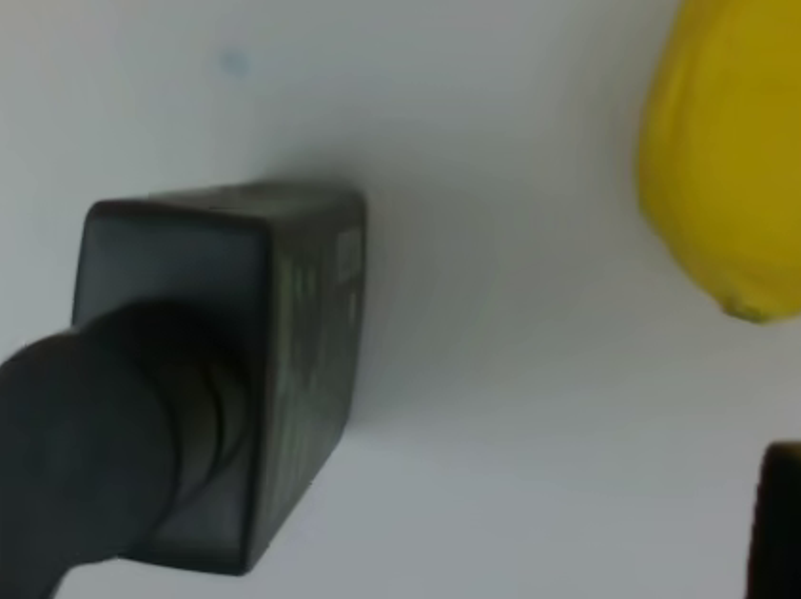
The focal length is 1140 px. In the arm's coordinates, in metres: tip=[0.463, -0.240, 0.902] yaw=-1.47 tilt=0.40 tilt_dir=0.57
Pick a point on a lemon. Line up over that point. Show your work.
Lemon: at (773, 124)
Where the gripper would land: (414, 310)
Offset right in the picture ≈ 0.072 m
Offset up in the picture ≈ 0.043 m
Picture right, in the arm's axes = (cos(yaw), sin(yaw)) = (cos(-1.47), sin(-1.47)) = (0.101, -0.995)
Picture up, in the arm's axes = (-sin(yaw), cos(yaw)) = (0.995, 0.101)
Move = offset right * picture right + offset up * picture up = 0.072 * (0.101, -0.995) + 0.043 * (0.995, 0.101) = (0.050, -0.067) m
Goal = tip + move = (0.463, -0.240) + (0.050, -0.067) = (0.513, -0.307) m
Length of the move = sqrt(0.050^2 + (-0.067)^2) = 0.084 m
Lined up before the move (within 0.02 m)? 0.084 >= 0.02, so no
